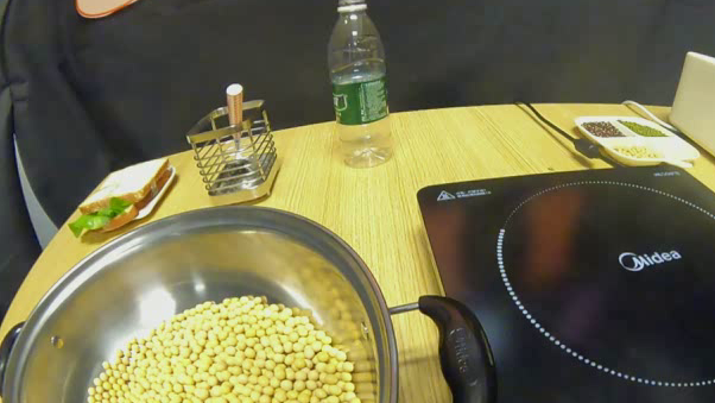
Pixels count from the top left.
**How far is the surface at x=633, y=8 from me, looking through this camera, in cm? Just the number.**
48.6

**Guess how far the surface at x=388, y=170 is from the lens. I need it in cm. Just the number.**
44.6

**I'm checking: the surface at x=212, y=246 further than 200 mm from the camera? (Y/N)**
Y

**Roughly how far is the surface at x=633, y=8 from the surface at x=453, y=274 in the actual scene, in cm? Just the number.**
69.9

